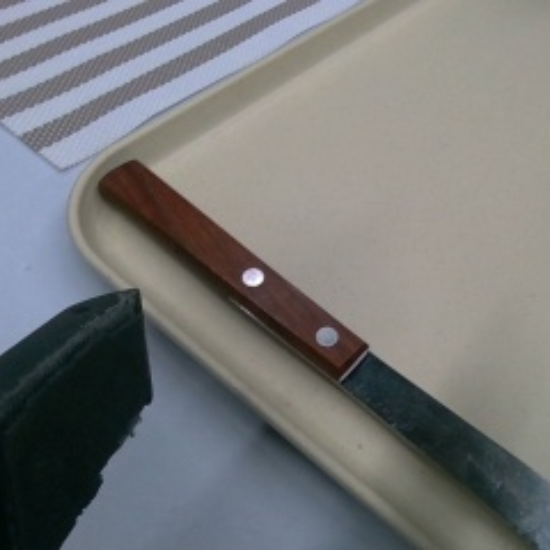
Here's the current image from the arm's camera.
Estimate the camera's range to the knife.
5 inches.
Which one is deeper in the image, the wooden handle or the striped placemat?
The striped placemat.
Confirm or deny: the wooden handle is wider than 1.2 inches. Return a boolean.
False
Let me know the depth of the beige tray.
8 inches.
